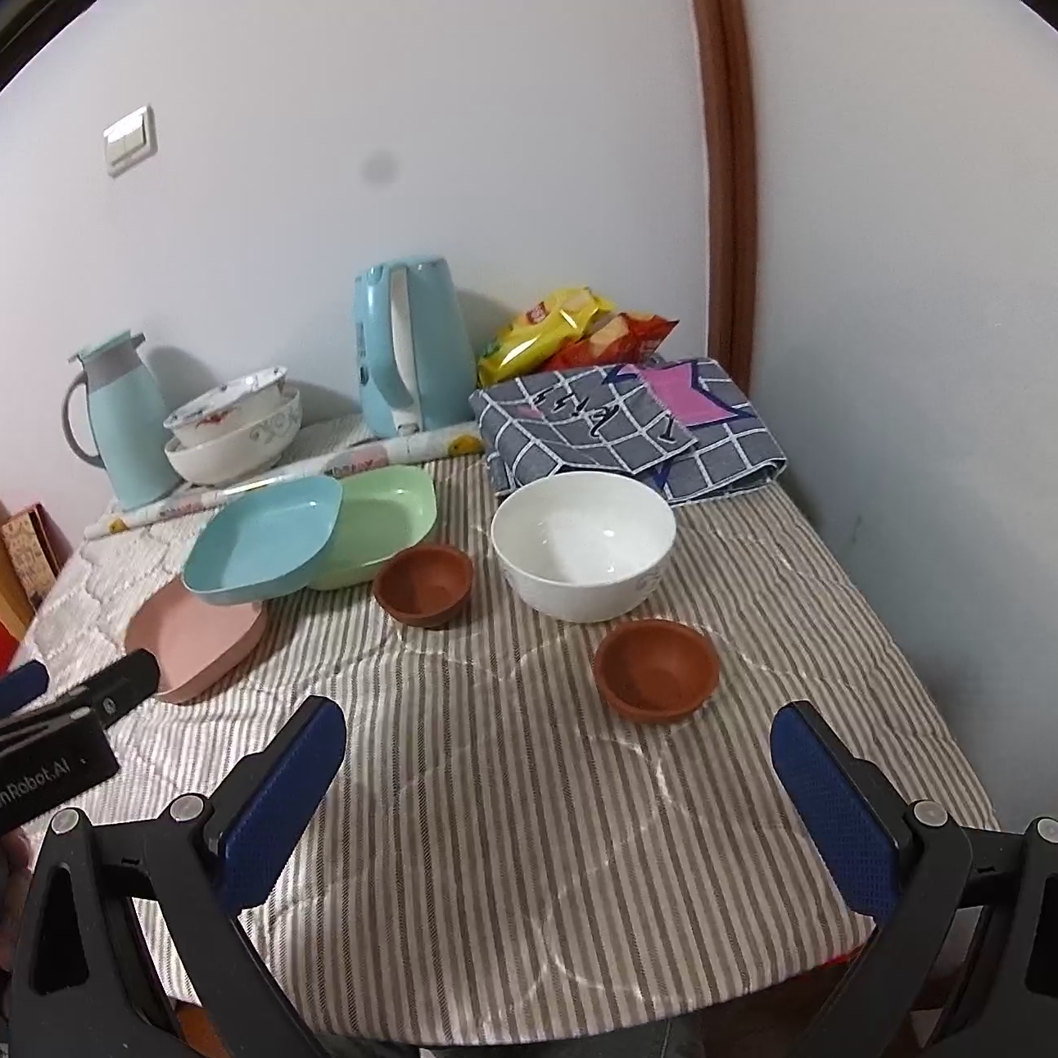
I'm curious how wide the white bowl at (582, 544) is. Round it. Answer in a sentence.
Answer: Measured across, the white bowl at (582, 544) comes to 12 centimeters.
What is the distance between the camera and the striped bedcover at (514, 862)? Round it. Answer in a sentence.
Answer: Relative to the camera, the striped bedcover at (514, 862) sits at a depth of 22 centimeters.
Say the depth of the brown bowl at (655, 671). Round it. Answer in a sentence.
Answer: The brown bowl at (655, 671) appears at a camera distance of 30 centimeters.
